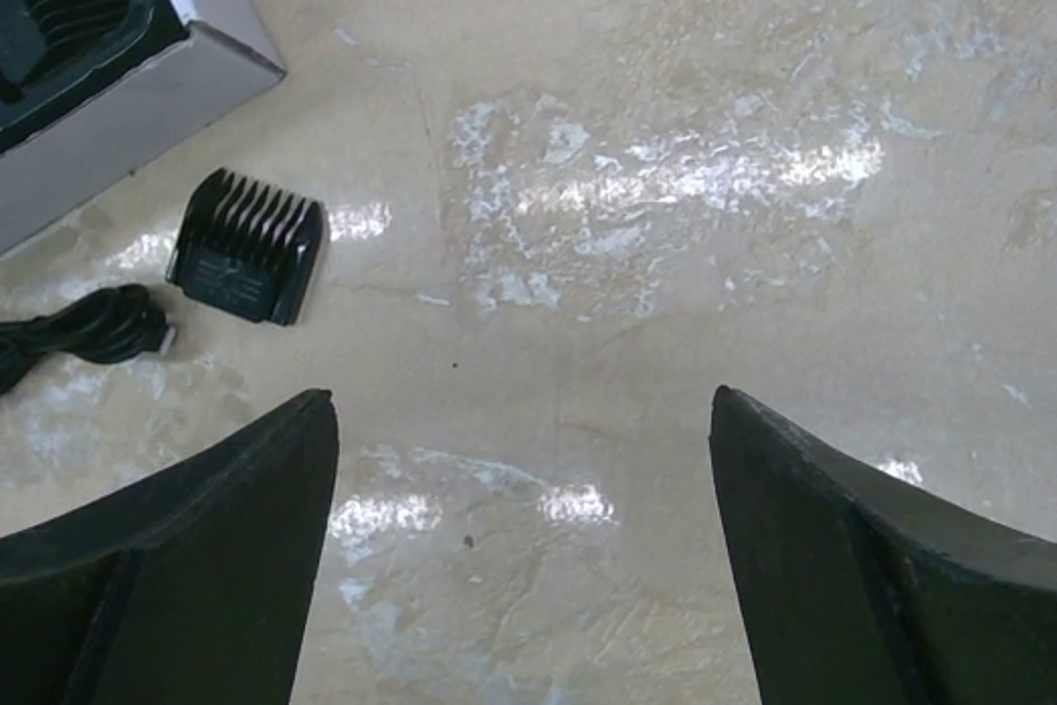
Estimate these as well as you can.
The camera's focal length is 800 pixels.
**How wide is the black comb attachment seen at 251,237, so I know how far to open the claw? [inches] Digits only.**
2.0

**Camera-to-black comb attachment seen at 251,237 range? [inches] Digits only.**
11.1

